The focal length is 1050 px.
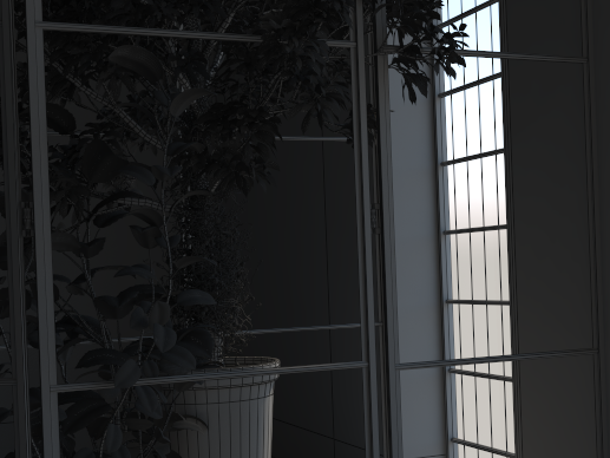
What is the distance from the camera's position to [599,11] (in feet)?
13.1

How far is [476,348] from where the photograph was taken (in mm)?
6038

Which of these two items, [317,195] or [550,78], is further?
[317,195]

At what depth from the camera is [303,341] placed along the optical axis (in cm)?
765

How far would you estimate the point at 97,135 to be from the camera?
14.0ft

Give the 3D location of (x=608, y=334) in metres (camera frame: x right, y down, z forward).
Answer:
(1.17, 0.41, 3.97)

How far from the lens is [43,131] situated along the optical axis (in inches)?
130

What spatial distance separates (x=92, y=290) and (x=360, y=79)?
1428mm

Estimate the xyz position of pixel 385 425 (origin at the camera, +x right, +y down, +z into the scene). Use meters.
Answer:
(0.49, 1.20, 6.31)

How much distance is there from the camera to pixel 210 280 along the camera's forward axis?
14.2 feet

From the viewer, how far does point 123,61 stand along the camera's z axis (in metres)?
3.29

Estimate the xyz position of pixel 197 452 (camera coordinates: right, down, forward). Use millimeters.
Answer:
(-427, 893, 4181)

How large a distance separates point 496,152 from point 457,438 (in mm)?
1771

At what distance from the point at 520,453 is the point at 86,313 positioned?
4.70m

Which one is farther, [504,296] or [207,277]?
[504,296]

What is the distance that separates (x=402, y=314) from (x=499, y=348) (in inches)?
28.2

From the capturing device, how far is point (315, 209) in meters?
7.38

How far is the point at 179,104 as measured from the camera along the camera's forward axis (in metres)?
3.28

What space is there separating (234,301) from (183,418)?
63cm

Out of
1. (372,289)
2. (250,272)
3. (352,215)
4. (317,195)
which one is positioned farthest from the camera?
(250,272)

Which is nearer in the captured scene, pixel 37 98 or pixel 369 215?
pixel 37 98

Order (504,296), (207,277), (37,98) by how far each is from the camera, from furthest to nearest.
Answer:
(504,296) → (207,277) → (37,98)

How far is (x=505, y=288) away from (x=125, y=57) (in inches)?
121
